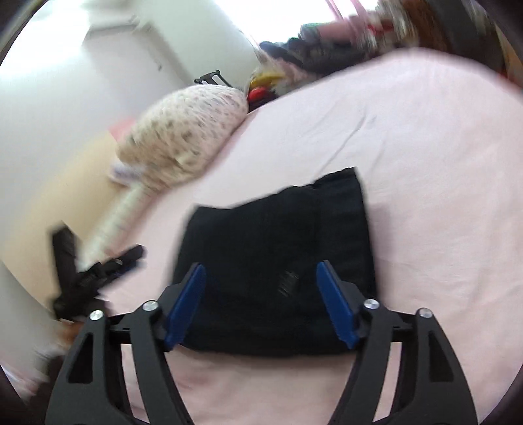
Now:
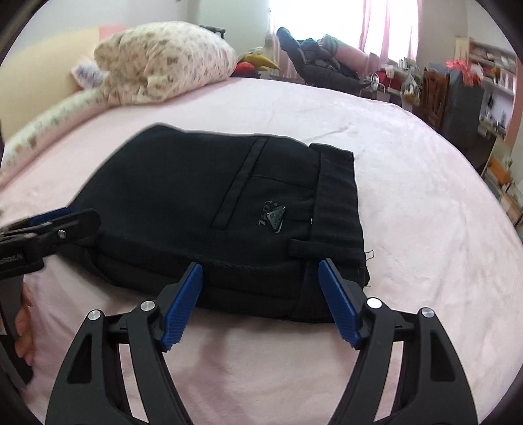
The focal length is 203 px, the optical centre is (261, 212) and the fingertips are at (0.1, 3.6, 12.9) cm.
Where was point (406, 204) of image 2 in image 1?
[437, 190]
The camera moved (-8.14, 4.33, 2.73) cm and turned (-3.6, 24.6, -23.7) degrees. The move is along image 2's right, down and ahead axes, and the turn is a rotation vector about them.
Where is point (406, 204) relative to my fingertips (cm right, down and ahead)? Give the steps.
In image 1: (437, 190)
Lens distortion: too large to triangulate
Depth ≈ 23.4 cm
Right of the camera ≈ 20.7 cm
Down from the camera ≈ -1.2 cm
From the fingertips = (right, down, depth) - fingertips = (20.7, -1.2, 23.4) - (0.1, 3.6, 12.9) = (20.6, -4.8, 10.5) cm
Would closing now pinch that exact spot? no
